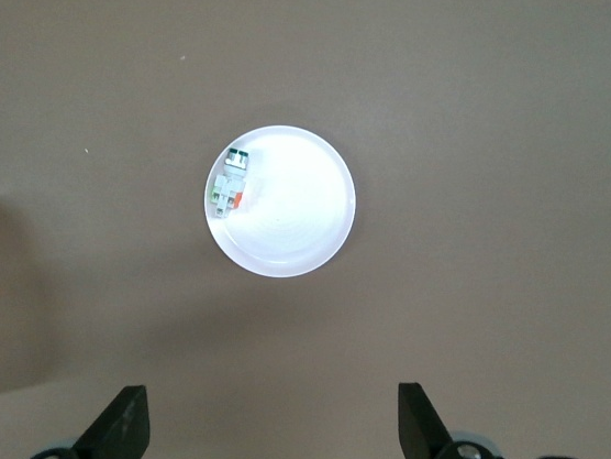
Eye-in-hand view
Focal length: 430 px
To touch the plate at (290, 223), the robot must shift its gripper 0.1cm right, 3.3cm up and 38.2cm forward.
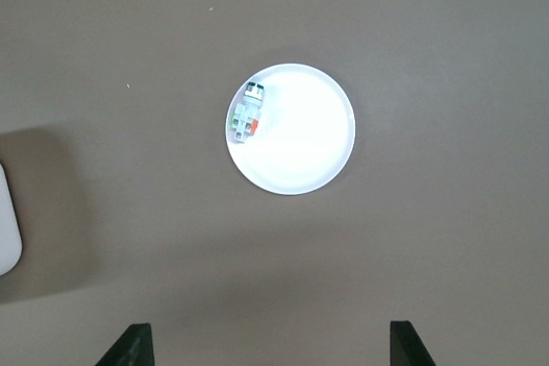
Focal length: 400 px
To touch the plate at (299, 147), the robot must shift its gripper 1.7cm right, 6.2cm up and 43.5cm forward.
